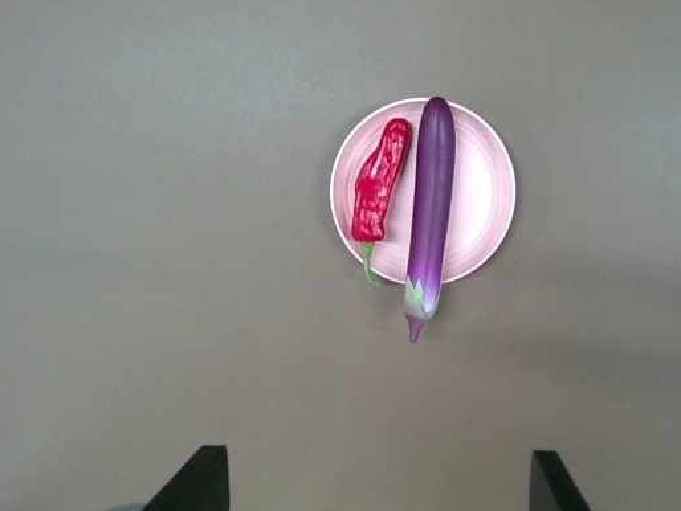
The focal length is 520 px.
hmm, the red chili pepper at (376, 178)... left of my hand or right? Left
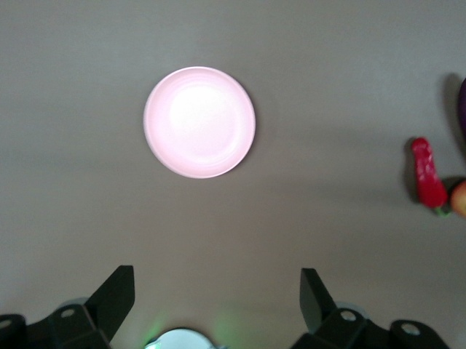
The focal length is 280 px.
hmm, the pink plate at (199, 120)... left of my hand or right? Left
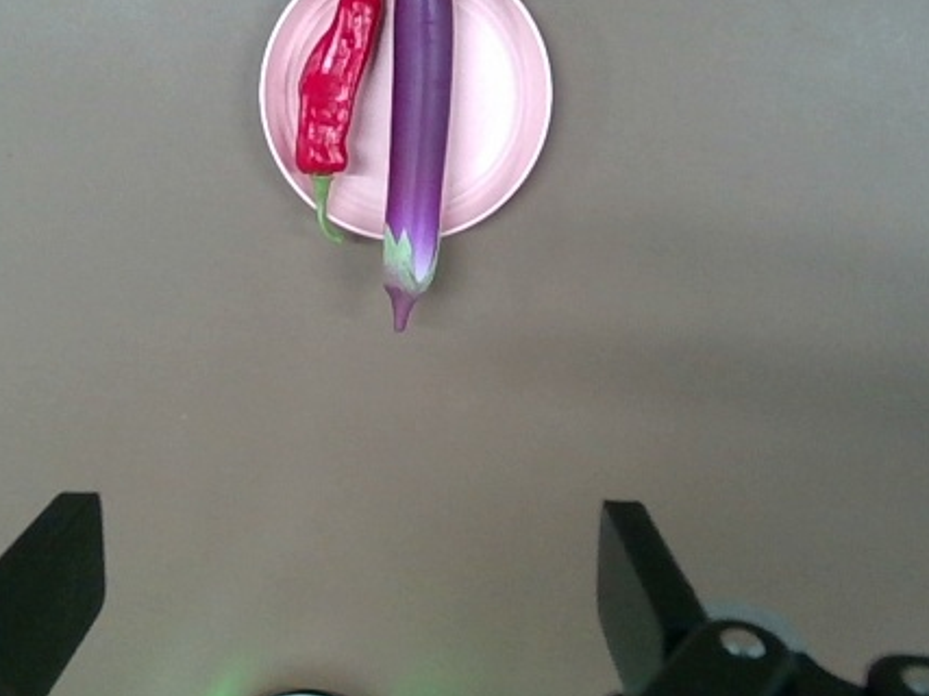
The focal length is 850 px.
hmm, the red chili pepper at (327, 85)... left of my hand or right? Left
